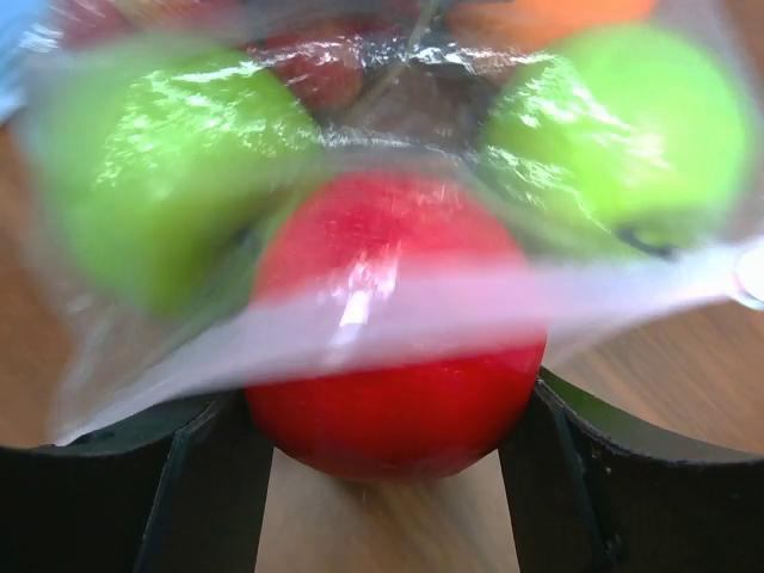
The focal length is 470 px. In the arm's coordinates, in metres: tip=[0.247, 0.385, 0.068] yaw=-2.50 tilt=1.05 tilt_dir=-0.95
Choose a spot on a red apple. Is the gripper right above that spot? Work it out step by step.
Red apple: pixel (412, 420)
Going straight down, the gripper lands at: (387, 350)
Gap right in the image ≈ 0.005 m
Gap up in the image ≈ -0.017 m
Image right, in the arm's axes = (cos(yaw), sin(yaw)) = (cos(-2.50), sin(-2.50)) = (-0.801, -0.598)
Image up, in the arm's axes = (-sin(yaw), cos(yaw)) = (0.598, -0.801)
Move = gap right · image right + gap up · image up = 0.005 · (-0.801, -0.598) + (-0.017) · (0.598, -0.801) = (-0.014, 0.011) m
Target = tip + move = (0.247, 0.385) + (-0.014, 0.011) = (0.233, 0.396) m
Length of the move = √((-0.014)² + 0.011²) = 0.018 m
Lined up (within 0.02 m)? 0.018 < 0.02, so yes
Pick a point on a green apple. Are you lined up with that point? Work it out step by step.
Green apple: pixel (616, 136)
Going straight down, the gripper lands at: (387, 350)
Gap right in the image ≈ 0.089 m
Gap up in the image ≈ 0.083 m
Image right, in the arm's axes = (cos(yaw), sin(yaw)) = (cos(-2.50), sin(-2.50)) = (-0.801, -0.598)
Image up, in the arm's axes = (-sin(yaw), cos(yaw)) = (0.598, -0.801)
Move = gap right · image right + gap up · image up = 0.089 · (-0.801, -0.598) + 0.083 · (0.598, -0.801) = (-0.022, -0.120) m
Target = tip + move = (0.247, 0.385) + (-0.022, -0.120) = (0.225, 0.265) m
Length of the move = √((-0.022)² + (-0.120)²) = 0.122 m
Lined up (within 0.02 m)? 0.122 ≥ 0.02, so no
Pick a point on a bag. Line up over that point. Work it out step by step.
Bag: pixel (197, 263)
Going straight down, the gripper lands at: (387, 350)
Gap right in the image ≈ -0.070 m
Gap up in the image ≈ 0.032 m
Image right, in the arm's axes = (cos(yaw), sin(yaw)) = (cos(-2.50), sin(-2.50)) = (-0.801, -0.598)
Image up, in the arm's axes = (-sin(yaw), cos(yaw)) = (0.598, -0.801)
Move = gap right · image right + gap up · image up = -0.070 · (-0.801, -0.598) + 0.032 · (0.598, -0.801) = (0.075, 0.016) m
Target = tip + move = (0.247, 0.385) + (0.075, 0.016) = (0.322, 0.401) m
Length of the move = √(0.075² + 0.016²) = 0.077 m
Already lined up (within 0.02 m)? 0.077 ≥ 0.02, so no
